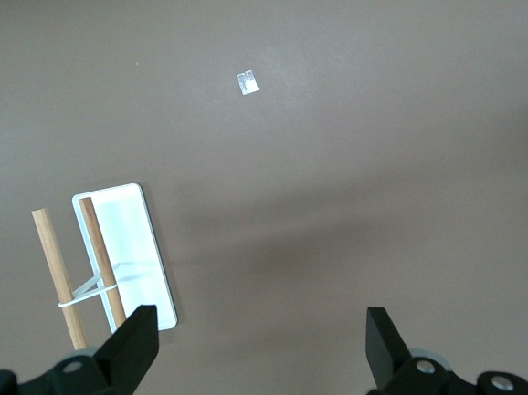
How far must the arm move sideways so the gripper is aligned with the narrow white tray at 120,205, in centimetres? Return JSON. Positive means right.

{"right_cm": -24.2}

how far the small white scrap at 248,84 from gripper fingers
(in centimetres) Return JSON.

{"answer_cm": 40.0}

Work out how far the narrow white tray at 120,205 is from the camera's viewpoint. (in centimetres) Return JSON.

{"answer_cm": 53.5}

